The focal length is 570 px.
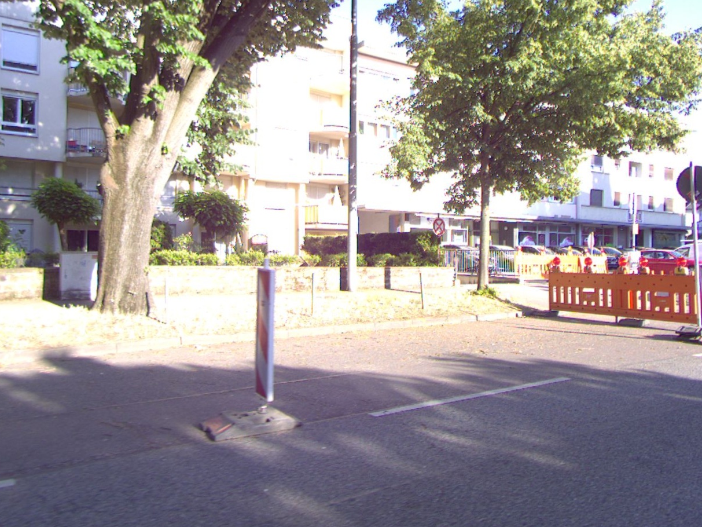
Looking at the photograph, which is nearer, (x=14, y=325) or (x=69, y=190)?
(x=14, y=325)

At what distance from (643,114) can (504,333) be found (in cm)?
774

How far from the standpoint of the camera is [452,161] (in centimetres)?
1514

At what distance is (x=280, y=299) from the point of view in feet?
15.3

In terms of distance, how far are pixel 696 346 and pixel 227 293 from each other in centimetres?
977

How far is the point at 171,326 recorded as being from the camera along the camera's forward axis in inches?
376

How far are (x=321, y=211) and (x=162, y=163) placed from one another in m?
21.4

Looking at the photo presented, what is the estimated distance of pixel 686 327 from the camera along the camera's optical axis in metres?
10.3

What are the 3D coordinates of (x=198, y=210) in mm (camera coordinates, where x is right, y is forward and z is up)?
(-6879, 25228, 2301)

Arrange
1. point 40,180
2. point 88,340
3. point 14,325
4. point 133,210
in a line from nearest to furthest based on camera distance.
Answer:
point 88,340
point 14,325
point 133,210
point 40,180

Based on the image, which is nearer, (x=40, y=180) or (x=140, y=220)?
(x=140, y=220)

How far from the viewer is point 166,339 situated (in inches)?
355

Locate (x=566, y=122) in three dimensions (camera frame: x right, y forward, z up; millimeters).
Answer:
(5123, 13874, 3242)

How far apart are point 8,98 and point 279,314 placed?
26448 millimetres

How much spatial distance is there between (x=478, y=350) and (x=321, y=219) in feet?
82.3

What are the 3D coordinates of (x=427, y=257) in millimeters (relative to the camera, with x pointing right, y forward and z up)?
(2657, 20359, 198)

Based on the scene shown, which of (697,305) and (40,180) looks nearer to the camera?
(697,305)

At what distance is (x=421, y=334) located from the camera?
10.3 metres

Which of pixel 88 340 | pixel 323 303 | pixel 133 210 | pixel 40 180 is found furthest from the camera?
pixel 40 180

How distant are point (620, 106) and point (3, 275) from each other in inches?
552

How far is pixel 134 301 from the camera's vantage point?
10037 mm

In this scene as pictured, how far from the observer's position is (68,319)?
9.33 metres

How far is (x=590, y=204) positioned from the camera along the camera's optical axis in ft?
159
